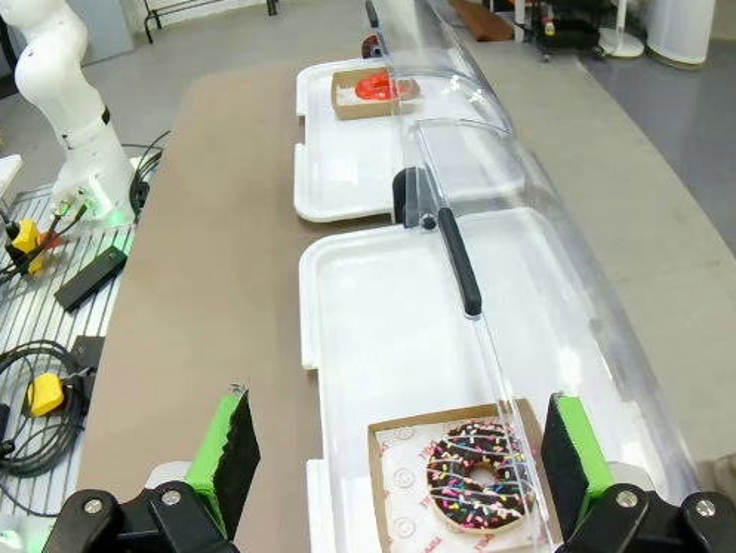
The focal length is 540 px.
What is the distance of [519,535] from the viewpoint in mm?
391

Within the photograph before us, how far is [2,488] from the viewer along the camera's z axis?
60.2cm

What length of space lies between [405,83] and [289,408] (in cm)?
36.2

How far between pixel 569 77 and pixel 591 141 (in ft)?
2.038

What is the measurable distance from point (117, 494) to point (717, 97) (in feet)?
10.487

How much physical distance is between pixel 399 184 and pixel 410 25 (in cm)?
25.2

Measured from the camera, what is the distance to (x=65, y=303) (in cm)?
83.4

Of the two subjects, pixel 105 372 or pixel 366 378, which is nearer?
pixel 366 378

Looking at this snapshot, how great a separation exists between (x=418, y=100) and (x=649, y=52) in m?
3.074

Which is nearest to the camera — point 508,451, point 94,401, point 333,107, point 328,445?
point 508,451

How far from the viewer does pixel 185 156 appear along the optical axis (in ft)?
2.794

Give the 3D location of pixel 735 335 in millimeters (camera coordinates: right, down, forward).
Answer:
(1206, 199, 1473)

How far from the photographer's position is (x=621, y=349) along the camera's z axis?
476 millimetres

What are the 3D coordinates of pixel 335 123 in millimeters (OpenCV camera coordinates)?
(-53, -246, 845)

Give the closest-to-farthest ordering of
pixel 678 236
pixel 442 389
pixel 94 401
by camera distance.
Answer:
pixel 442 389 < pixel 94 401 < pixel 678 236

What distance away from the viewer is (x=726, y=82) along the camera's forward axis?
8.388 ft

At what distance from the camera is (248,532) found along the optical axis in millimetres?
427

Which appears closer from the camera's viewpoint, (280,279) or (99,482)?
(99,482)

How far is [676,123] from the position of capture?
90.04 inches

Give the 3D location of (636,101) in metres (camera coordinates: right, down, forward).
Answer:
(1.383, -0.899, 2.438)

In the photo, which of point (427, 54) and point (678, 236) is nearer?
point (427, 54)

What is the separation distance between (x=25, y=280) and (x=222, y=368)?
63.5 cm

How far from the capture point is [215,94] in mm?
1002
